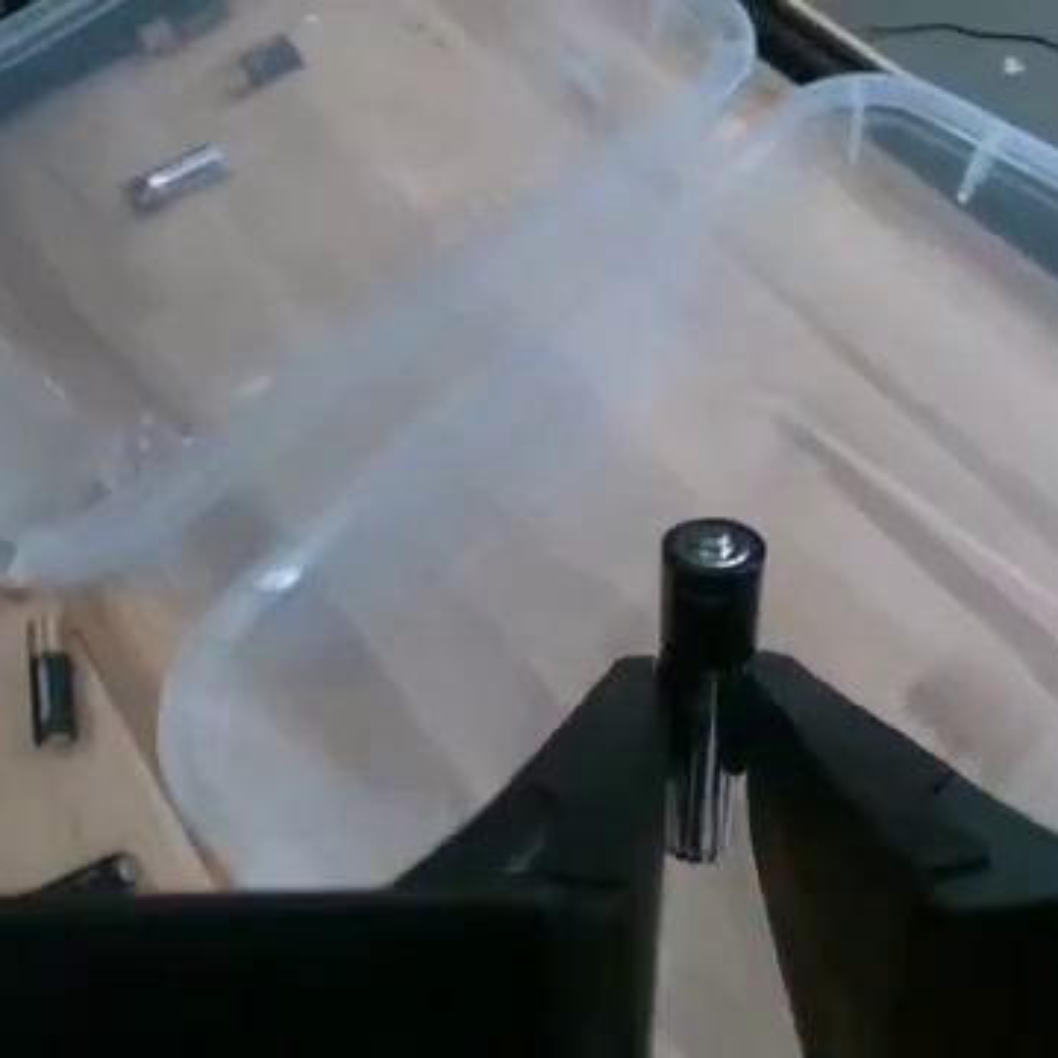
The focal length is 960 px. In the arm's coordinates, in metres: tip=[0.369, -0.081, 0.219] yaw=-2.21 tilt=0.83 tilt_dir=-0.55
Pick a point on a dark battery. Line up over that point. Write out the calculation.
Dark battery: pixel (712, 601)
Where the gripper would land: (714, 695)
Offset right in the picture ≈ 0.001 m
Offset up in the picture ≈ 0.004 m
Picture right, in the arm's axes = (cos(yaw), sin(yaw)) = (cos(-2.21), sin(-2.21)) = (-0.597, -0.803)
Picture up, in the arm's axes = (-sin(yaw), cos(yaw)) = (0.803, -0.597)
Move = offset right * picture right + offset up * picture up = 0.001 * (-0.597, -0.803) + 0.004 * (0.803, -0.597) = (0.003, -0.003) m
Goal = tip + move = (0.369, -0.081) + (0.003, -0.003) = (0.372, -0.084) m
Length of the move = sqrt(0.003^2 + (-0.003)^2) = 0.004 m
Lined up before the move (within 0.02 m)? 0.004 < 0.02, so yes
